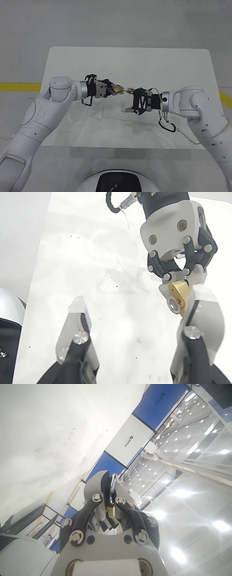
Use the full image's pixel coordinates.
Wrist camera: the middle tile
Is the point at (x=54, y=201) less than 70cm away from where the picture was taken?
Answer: yes
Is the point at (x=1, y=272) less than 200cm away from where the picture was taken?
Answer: yes
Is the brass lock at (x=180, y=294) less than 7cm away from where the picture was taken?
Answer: no
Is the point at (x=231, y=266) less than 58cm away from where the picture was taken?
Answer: yes
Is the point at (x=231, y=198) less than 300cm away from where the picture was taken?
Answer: yes
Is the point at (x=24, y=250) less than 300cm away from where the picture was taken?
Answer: yes
